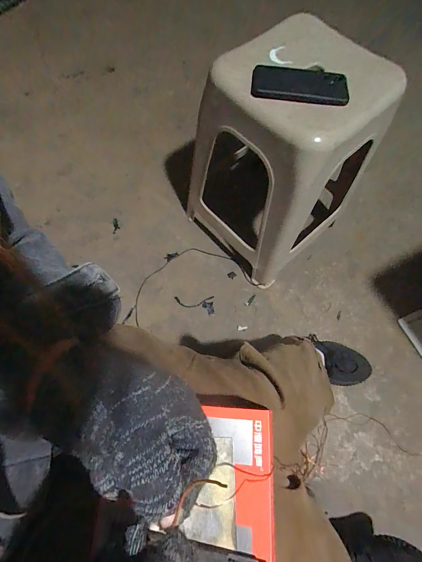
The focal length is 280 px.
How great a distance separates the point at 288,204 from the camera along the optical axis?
0.59 metres

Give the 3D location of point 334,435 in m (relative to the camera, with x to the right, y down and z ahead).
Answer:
(0.308, 0.387, 0.704)

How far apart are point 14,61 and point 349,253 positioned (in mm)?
1377

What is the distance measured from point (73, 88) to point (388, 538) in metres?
1.56

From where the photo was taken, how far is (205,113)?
57.1cm

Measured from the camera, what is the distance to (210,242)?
2.895ft

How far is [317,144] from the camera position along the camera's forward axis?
18.47 inches

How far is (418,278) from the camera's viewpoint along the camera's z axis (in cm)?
85.0

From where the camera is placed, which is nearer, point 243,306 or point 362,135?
point 362,135

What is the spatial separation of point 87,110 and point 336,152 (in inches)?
40.34

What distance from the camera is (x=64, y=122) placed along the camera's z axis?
110.5 cm

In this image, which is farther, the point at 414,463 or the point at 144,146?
the point at 144,146

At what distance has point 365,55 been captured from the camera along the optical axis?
530mm

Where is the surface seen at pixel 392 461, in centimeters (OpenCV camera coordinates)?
(43.8, 43.6, 68.1)

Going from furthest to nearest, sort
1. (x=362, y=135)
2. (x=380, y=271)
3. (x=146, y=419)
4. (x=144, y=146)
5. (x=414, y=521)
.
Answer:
(x=144, y=146), (x=380, y=271), (x=414, y=521), (x=362, y=135), (x=146, y=419)

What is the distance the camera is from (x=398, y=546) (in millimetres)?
521

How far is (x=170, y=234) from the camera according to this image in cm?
89.4

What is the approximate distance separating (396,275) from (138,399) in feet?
3.08

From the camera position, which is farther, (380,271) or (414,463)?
(380,271)

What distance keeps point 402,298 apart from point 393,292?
0.093 feet

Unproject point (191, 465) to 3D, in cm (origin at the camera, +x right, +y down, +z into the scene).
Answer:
(-1.2, 11.1, 17.0)

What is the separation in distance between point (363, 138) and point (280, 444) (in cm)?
54.1

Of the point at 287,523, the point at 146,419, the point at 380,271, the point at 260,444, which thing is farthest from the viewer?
the point at 380,271
